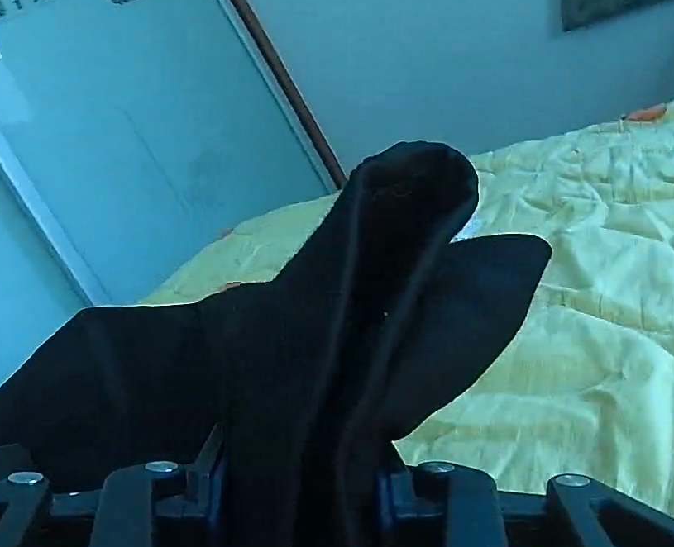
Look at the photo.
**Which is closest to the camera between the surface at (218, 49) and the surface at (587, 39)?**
Looking at the surface at (218, 49) and the surface at (587, 39), the camera sits closer to the surface at (587, 39).

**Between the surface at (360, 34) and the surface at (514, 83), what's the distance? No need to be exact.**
Straight-line distance, the surface at (360, 34) to the surface at (514, 83): 0.4 metres.

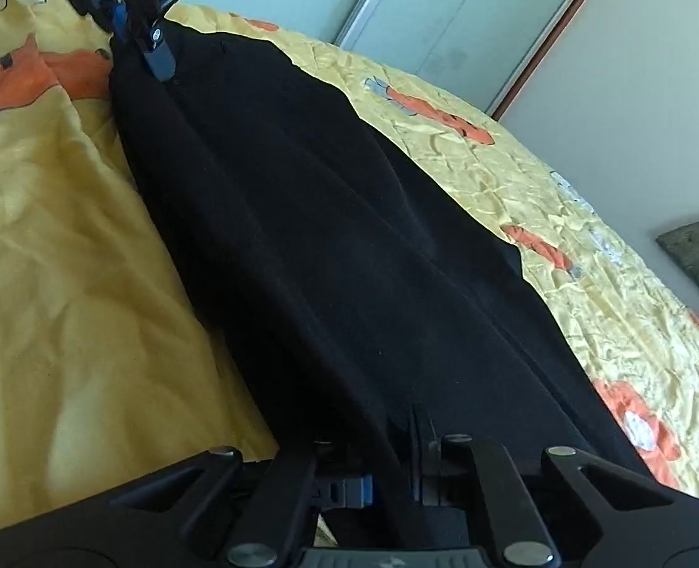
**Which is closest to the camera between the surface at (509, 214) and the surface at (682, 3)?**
Looking at the surface at (509, 214) and the surface at (682, 3), the camera sits closer to the surface at (509, 214).

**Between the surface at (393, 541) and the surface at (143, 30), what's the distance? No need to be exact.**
Straight-line distance, the surface at (393, 541) to the surface at (143, 30): 0.3 metres.

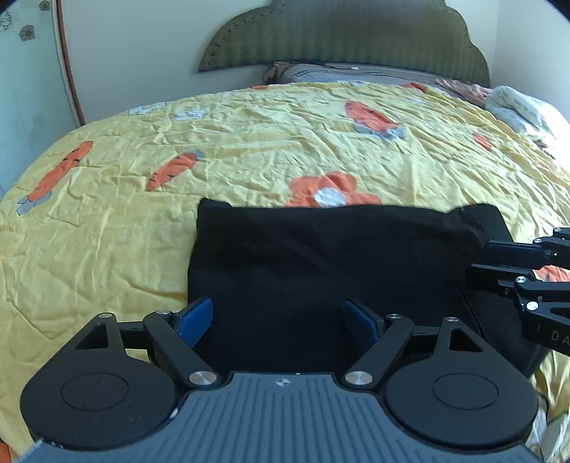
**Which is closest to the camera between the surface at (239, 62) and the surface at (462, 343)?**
Looking at the surface at (239, 62) and the surface at (462, 343), the camera sits closer to the surface at (462, 343).

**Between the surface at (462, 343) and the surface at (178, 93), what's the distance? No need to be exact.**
Straight-line distance, the surface at (462, 343) to the surface at (178, 93): 1.5 metres.

